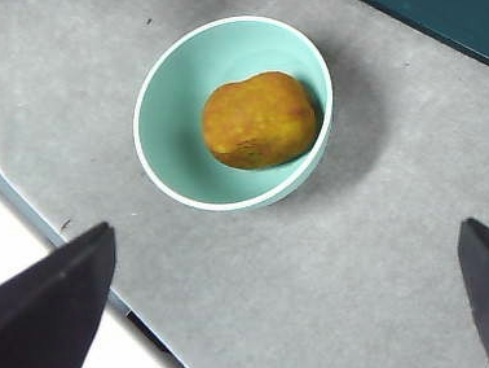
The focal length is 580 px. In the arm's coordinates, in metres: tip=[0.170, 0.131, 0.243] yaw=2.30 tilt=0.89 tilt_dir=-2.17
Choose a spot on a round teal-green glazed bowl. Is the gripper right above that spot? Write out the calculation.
Round teal-green glazed bowl: at (175, 166)
Spot straight below the gripper: (402, 344)
Offset right in the picture ≈ -0.125 m
Offset up in the picture ≈ 0.099 m
Picture right, in the arm's axes = (cos(yaw), sin(yaw)) = (cos(2.30), sin(2.30)) = (-0.666, 0.746)
Picture up, in the arm's axes = (-sin(yaw), cos(yaw)) = (-0.746, -0.666)
Move = offset right * picture right + offset up * picture up = -0.125 * (-0.666, 0.746) + 0.099 * (-0.746, -0.666) = (0.009, -0.159) m
Target = tip + move = (0.170, 0.131) + (0.009, -0.159) = (0.179, -0.028) m
Distance to move = sqrt(0.009^2 + (-0.159)^2) = 0.159 m
Lined up (within 0.02 m)? 0.159 >= 0.02, so no
